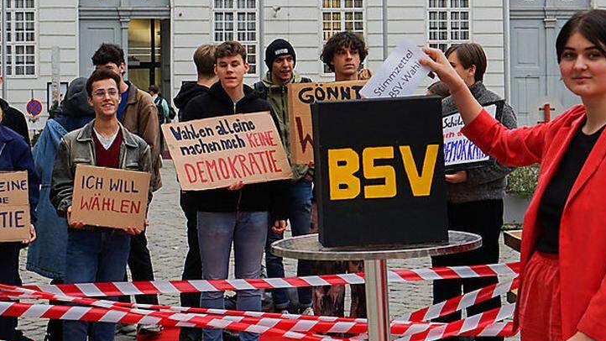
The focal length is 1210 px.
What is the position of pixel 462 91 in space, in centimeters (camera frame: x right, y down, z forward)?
(57, -28, 434)

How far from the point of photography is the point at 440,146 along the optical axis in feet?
13.5

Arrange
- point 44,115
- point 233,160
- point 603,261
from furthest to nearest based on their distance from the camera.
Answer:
1. point 44,115
2. point 233,160
3. point 603,261

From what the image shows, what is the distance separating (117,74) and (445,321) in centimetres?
289

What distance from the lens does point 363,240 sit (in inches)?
158

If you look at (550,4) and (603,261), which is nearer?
(603,261)

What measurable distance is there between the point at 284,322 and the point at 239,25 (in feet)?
95.4

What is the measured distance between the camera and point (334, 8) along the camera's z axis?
1433 inches

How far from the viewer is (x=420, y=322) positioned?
25.1 ft

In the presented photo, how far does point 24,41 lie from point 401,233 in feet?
107

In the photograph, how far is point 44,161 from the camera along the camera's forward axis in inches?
343

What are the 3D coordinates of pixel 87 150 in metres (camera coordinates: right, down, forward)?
(-1.39, -0.13, 7.77)

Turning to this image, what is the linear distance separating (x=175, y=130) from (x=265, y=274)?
2.87 m

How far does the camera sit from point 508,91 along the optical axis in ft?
99.5

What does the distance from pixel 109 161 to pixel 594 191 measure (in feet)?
15.3

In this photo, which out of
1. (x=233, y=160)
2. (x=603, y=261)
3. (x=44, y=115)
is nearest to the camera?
(x=603, y=261)

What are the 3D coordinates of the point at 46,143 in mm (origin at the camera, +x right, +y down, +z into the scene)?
(-1861, -198, 8740)

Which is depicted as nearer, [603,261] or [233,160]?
[603,261]

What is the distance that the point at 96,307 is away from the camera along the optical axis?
23.3 feet

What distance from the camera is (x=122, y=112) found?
9108 mm

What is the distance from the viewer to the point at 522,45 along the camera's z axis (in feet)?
122

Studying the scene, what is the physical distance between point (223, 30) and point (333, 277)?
95.6 ft

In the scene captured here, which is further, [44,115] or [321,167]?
[44,115]
